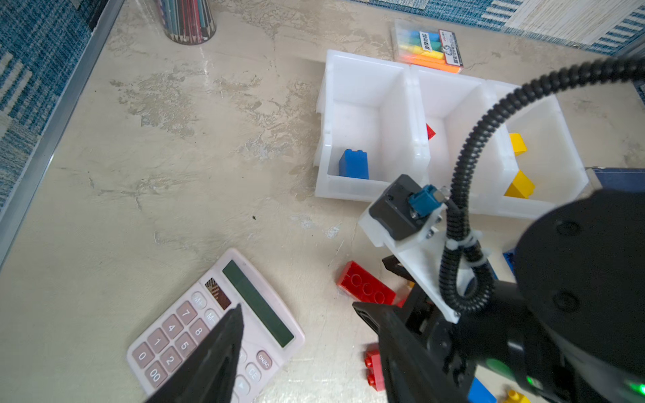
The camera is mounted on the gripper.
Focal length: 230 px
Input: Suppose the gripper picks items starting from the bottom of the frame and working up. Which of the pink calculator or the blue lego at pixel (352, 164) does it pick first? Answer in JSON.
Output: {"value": "the pink calculator"}
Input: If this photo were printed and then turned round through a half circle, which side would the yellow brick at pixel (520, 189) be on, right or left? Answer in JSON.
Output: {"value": "left"}
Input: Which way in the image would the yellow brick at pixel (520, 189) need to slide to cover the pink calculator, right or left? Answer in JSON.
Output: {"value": "left"}
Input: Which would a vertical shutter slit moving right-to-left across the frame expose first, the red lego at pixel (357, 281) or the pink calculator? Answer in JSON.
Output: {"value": "the red lego"}
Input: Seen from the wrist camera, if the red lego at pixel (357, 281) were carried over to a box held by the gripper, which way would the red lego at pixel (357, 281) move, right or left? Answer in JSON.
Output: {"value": "left"}
